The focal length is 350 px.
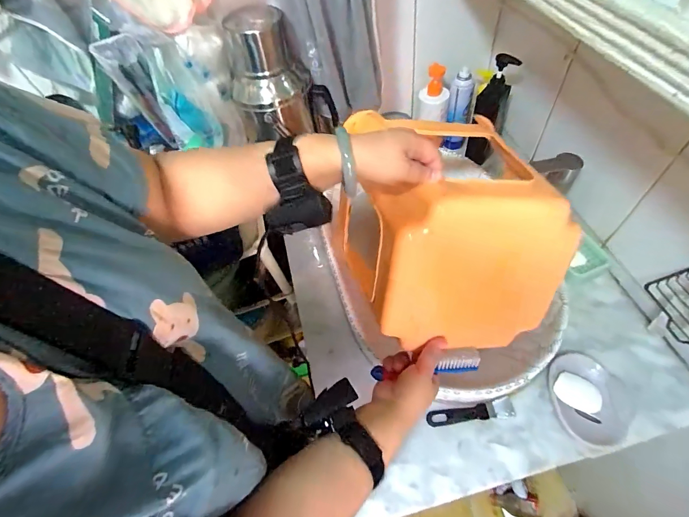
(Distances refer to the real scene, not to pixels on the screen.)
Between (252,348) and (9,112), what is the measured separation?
0.968ft

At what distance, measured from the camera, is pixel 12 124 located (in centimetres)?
23.2

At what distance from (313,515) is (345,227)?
410 mm

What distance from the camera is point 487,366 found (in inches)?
22.27

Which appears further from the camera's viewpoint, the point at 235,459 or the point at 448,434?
the point at 448,434

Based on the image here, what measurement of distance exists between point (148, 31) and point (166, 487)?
22.82 inches

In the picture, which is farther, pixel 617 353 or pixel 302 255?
pixel 302 255

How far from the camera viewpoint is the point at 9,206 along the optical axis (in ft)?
0.701

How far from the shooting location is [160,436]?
0.239 meters

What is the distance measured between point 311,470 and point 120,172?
0.340 metres

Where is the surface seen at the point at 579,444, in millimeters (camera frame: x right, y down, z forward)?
(352, 278, 526)

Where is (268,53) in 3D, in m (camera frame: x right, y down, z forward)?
(-0.124, -0.336, 0.576)

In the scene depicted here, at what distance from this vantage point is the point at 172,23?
53.7 centimetres

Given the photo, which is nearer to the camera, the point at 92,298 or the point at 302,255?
the point at 92,298

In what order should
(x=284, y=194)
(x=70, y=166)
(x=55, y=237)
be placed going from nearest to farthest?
(x=55, y=237)
(x=70, y=166)
(x=284, y=194)

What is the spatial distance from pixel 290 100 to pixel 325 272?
0.352 m

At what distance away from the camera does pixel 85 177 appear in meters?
0.272

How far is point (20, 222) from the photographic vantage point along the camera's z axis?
0.215 metres

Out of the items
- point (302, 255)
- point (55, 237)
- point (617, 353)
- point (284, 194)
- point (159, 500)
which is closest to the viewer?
point (159, 500)

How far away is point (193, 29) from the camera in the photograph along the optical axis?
566 millimetres

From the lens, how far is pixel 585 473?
1.066m

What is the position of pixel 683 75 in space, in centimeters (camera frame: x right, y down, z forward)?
(30.6, -16.5, 31.8)

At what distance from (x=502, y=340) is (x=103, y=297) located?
46.9 centimetres
